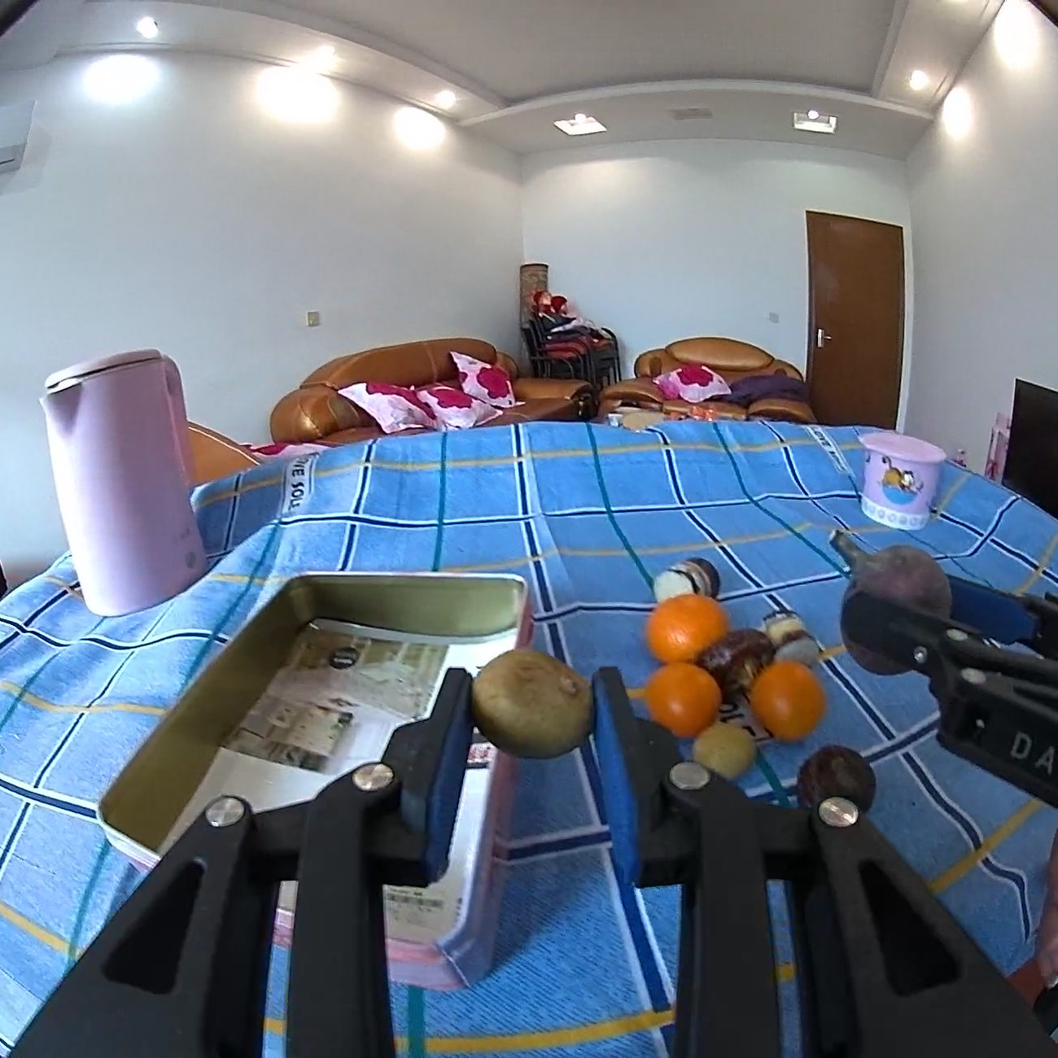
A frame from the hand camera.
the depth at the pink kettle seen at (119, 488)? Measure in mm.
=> ~299 mm
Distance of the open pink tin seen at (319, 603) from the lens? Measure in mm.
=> ~295 mm
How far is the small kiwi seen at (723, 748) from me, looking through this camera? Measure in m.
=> ~0.187 m
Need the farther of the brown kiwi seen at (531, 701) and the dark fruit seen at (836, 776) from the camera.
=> The dark fruit
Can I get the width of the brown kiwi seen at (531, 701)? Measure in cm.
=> ~2.7 cm
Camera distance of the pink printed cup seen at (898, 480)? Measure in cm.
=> ~40.2 cm
